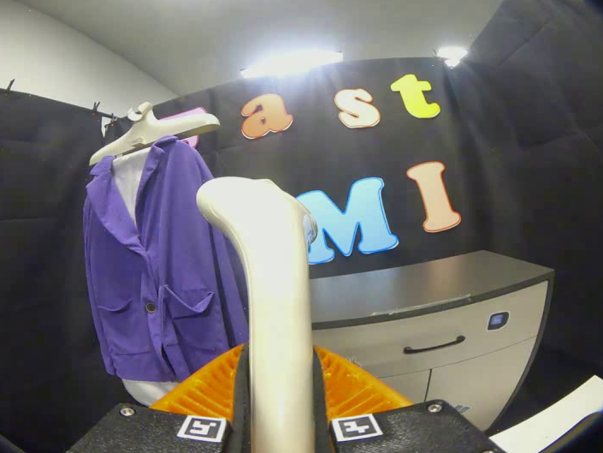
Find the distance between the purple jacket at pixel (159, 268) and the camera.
18.5 inches
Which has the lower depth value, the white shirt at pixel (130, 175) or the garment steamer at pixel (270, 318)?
the garment steamer
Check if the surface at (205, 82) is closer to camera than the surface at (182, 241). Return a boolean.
false
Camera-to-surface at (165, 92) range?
111.7 inches
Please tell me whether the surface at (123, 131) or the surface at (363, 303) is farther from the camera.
the surface at (123, 131)
